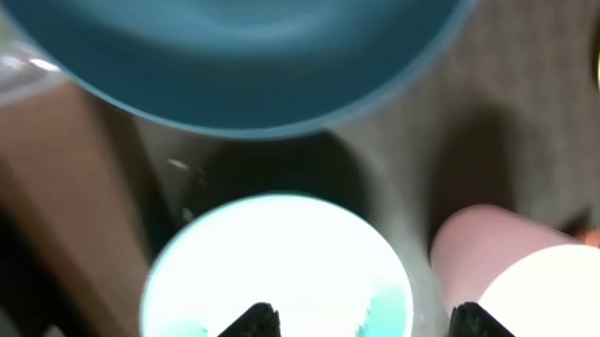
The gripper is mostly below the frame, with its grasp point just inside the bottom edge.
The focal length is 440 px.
Input: The dark blue plate seen at <243, 30> — left of the gripper or not? (Y/N)
Output: Y
Input: How far ahead along the tool axis is the dark blue plate seen at <243, 30> from the TCP?
Output: ~5.8 inches
Input: In the camera's picture, would you move the gripper up or down to point at the dark blue plate seen at <243, 30>?
Output: up
